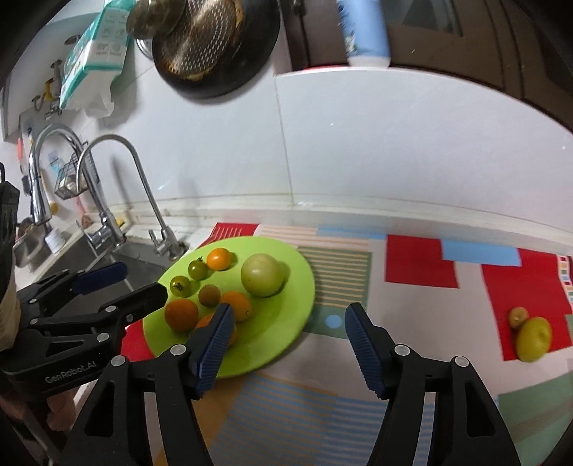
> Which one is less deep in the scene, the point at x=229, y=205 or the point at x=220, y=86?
point at x=220, y=86
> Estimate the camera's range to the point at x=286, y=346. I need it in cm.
18.6
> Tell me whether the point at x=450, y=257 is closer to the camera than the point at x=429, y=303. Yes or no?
No
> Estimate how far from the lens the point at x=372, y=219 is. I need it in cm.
30.5
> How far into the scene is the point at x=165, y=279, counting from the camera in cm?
28.6
